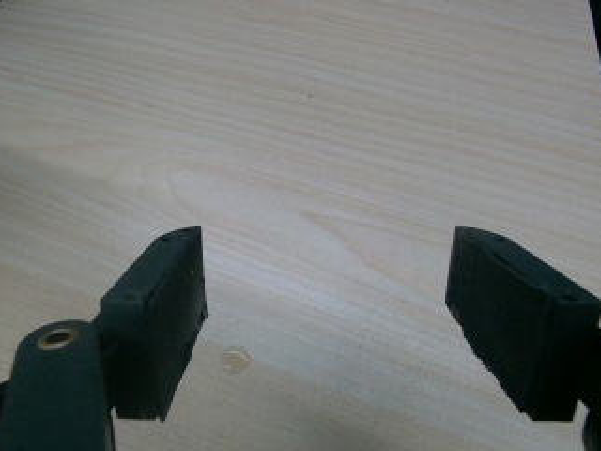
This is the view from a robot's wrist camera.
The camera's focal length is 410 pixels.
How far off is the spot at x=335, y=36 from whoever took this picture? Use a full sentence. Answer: The z-distance from the camera to the spot at x=335, y=36 is 28.2 centimeters.
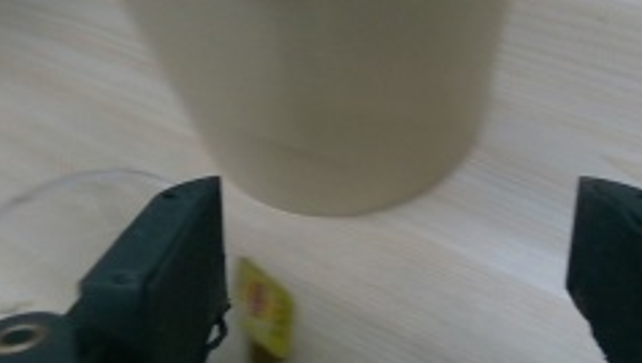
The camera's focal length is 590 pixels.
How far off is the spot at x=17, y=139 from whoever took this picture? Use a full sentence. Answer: The z-distance from the camera to the spot at x=17, y=139 is 28.8 centimeters.
